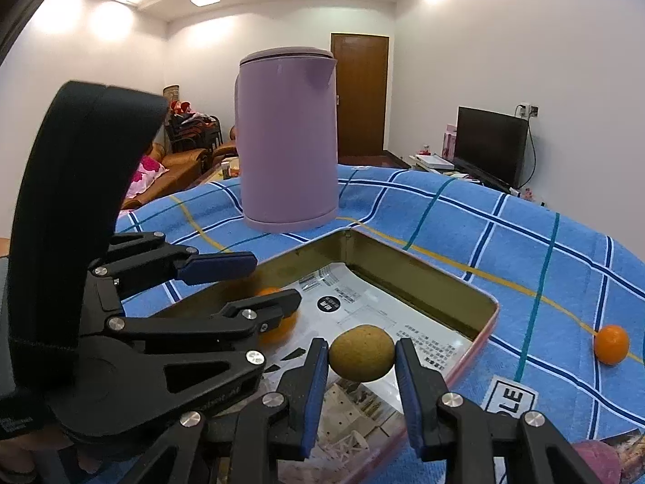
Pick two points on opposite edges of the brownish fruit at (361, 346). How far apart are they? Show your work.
Actual span: about 2.5 cm
Edge pixels: (361, 325), (361, 382)
Span in pixels = 382 - 325 = 57 px
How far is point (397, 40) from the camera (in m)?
3.01
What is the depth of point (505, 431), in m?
0.06
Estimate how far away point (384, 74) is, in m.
3.47
